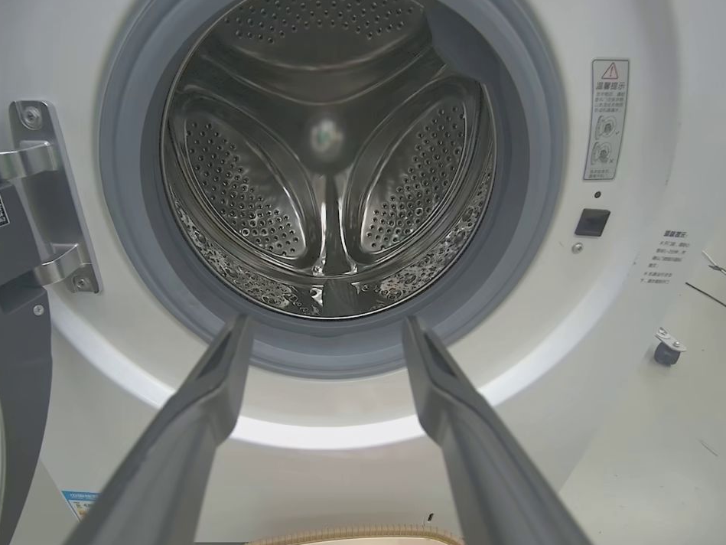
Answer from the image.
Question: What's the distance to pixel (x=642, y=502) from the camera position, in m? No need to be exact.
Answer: roughly 0.69 meters

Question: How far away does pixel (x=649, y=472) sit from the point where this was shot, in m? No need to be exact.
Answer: roughly 0.75 meters

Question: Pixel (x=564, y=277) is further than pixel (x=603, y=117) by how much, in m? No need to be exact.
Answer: roughly 0.07 meters

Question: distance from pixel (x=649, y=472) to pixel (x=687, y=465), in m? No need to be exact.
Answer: roughly 0.11 meters

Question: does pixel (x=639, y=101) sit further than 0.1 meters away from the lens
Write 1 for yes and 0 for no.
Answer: 1

